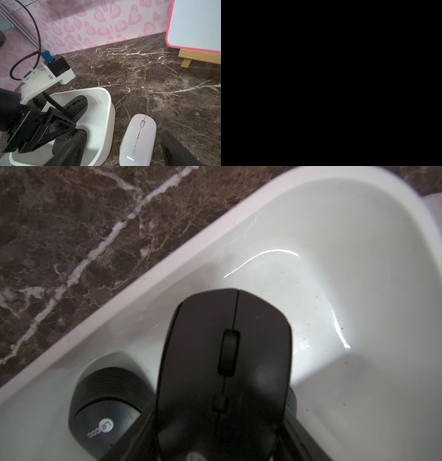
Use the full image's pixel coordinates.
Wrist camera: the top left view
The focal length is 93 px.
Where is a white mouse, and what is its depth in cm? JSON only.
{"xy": [139, 137], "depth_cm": 17.9}
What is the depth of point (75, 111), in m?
0.231
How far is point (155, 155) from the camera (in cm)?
18.2
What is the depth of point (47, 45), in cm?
69.1
